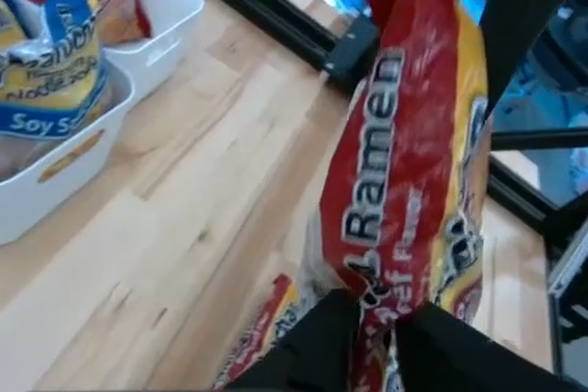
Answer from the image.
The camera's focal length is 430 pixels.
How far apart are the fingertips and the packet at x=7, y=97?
approx. 21.7cm
